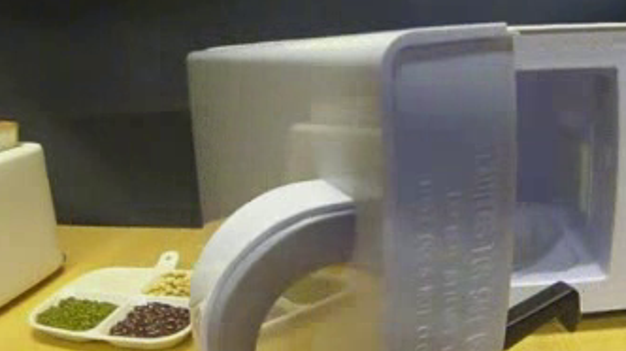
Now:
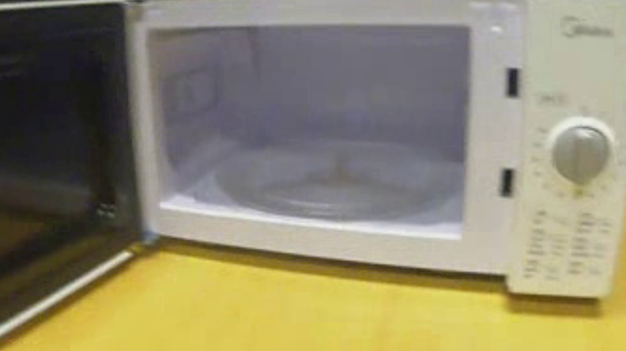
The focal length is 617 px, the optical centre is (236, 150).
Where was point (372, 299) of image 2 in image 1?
out of view
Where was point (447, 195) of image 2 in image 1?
[582, 236]
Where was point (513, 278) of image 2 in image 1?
out of view
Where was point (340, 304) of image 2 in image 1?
out of view
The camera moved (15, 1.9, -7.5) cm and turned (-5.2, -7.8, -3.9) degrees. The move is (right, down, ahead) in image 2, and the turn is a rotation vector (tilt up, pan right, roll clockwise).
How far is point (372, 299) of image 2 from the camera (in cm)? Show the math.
Match in image 1: out of view, so can't triangulate
Depth by eye ≈ 42.7 cm
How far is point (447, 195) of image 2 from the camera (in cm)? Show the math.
Match in image 1: (582, 236)
Lens distortion: too large to triangulate
Depth by eye ≈ 45.7 cm
